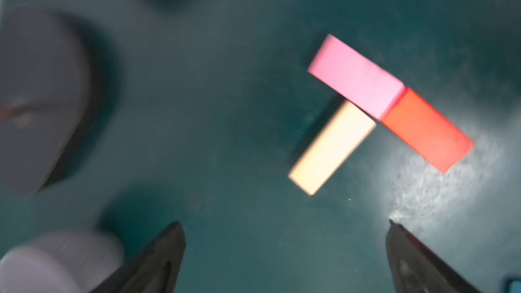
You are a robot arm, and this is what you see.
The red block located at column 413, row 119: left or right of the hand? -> The answer is right.
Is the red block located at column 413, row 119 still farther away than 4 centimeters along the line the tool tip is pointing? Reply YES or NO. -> YES.
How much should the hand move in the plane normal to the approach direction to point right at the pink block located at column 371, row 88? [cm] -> The in-plane displacement from the gripper axis to the pink block located at column 371, row 88 amounts to 5.9 centimeters right and 4.1 centimeters up.
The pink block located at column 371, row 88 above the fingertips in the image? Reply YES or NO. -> YES.
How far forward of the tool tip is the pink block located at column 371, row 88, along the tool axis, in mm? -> The pink block located at column 371, row 88: 75 millimeters.
